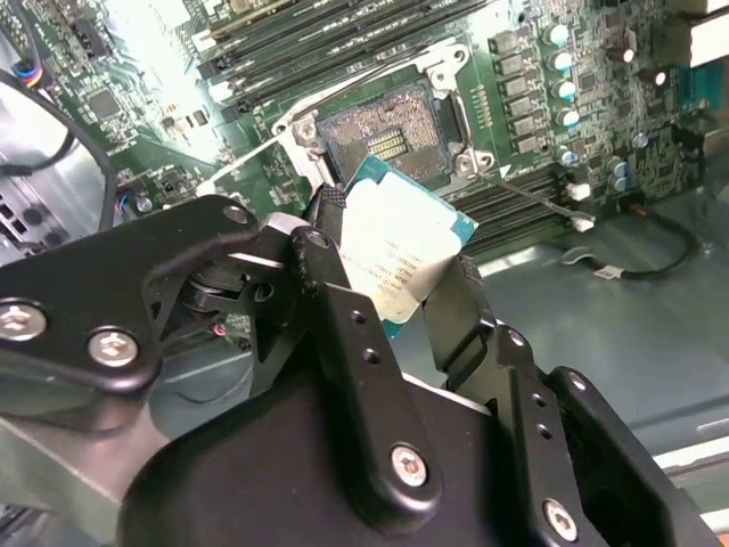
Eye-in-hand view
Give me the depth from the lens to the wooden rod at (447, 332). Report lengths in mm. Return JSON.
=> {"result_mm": null}
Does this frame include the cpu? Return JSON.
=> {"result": true}
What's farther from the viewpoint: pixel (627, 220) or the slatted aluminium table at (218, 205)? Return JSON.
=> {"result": null}
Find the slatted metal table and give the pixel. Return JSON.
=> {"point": null}
